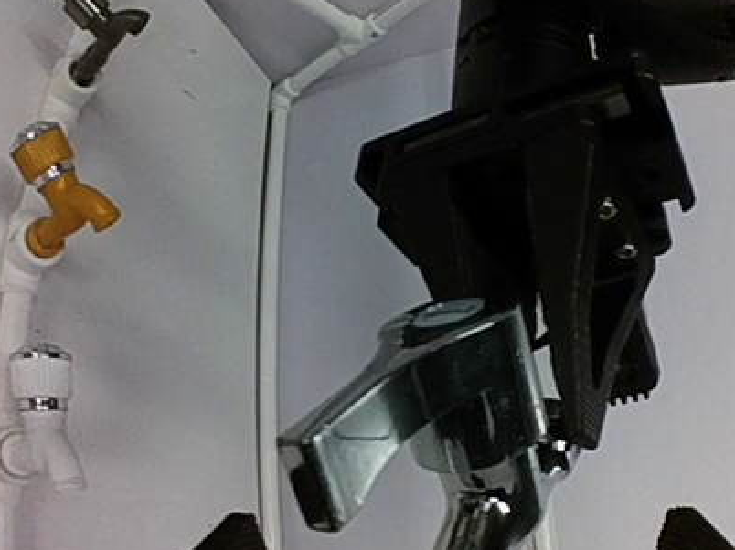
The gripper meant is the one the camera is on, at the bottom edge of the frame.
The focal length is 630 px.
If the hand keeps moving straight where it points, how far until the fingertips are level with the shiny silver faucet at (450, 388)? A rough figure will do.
3 centimeters
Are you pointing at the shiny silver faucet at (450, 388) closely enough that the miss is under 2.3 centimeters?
Yes
